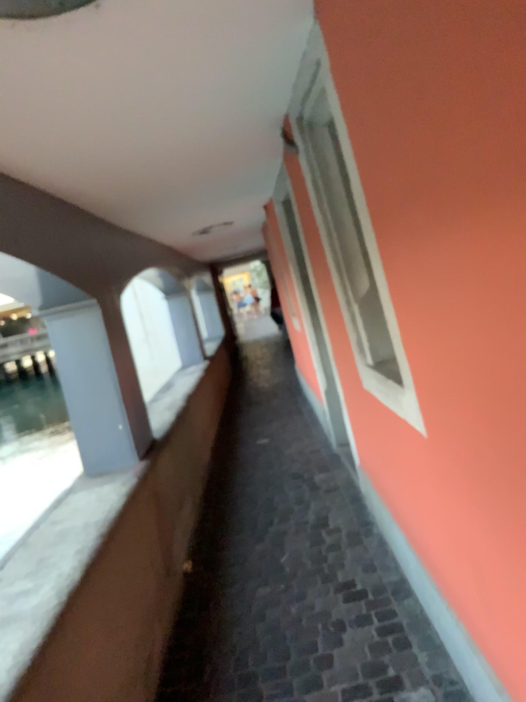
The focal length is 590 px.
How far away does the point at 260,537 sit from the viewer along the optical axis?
3.31 metres

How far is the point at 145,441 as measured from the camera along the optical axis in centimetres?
337

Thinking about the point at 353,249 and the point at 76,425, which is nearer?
the point at 353,249

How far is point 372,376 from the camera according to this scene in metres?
2.28

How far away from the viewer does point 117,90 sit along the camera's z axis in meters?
1.66

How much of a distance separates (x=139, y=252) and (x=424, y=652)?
323 cm

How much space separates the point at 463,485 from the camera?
1356 mm

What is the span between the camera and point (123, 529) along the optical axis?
2.40 metres

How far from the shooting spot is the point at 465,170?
34.3 inches

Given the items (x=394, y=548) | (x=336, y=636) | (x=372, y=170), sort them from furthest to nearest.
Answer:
(x=394, y=548) > (x=336, y=636) > (x=372, y=170)

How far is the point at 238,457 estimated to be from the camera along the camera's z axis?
15.6ft

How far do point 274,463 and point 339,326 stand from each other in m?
2.14

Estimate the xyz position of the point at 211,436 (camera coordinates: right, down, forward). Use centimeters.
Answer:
(-42, 77, 496)

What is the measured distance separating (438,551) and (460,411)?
0.79m

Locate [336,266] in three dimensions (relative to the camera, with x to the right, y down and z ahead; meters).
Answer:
(0.31, -0.32, 2.44)

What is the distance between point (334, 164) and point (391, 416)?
895 mm

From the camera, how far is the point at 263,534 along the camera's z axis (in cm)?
333

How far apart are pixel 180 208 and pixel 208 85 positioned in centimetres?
207

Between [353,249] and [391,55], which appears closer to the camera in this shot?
[391,55]

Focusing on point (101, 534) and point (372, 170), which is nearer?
point (372, 170)

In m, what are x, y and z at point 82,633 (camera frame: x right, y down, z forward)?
(-0.54, 0.87, 1.78)

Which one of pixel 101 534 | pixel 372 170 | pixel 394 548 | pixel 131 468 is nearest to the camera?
pixel 372 170

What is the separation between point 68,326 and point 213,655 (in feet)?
5.37
